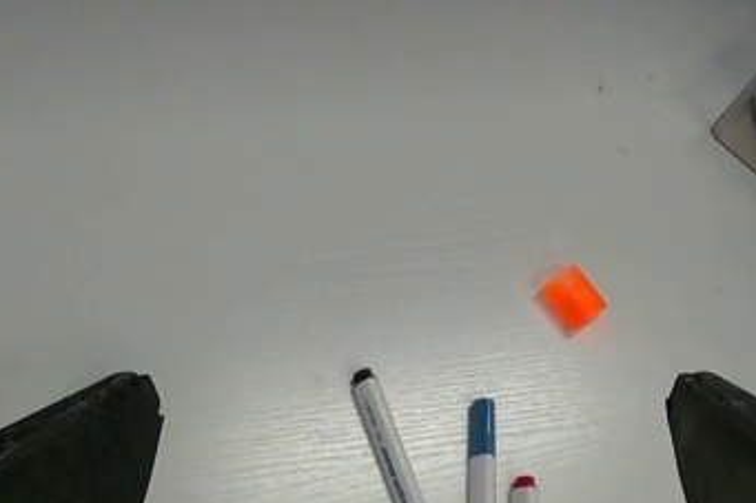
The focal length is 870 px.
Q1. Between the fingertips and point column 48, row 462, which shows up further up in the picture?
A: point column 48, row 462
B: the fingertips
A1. B

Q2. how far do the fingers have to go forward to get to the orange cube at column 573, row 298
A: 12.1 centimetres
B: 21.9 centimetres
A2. B

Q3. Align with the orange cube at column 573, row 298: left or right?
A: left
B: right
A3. B

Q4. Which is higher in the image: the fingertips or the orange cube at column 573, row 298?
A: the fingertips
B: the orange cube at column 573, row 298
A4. B

